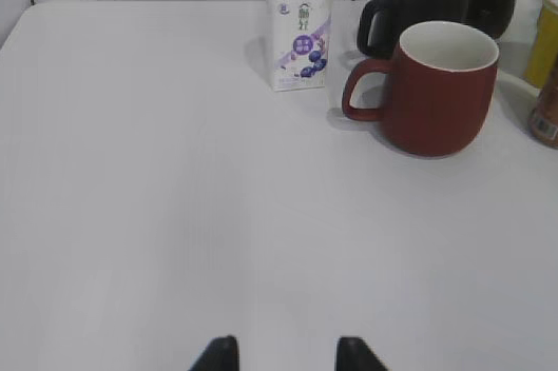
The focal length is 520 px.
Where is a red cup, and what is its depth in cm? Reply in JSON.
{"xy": [418, 92], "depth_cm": 39.5}
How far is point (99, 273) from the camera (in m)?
0.353
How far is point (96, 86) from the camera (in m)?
0.501
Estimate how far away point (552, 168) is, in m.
0.428
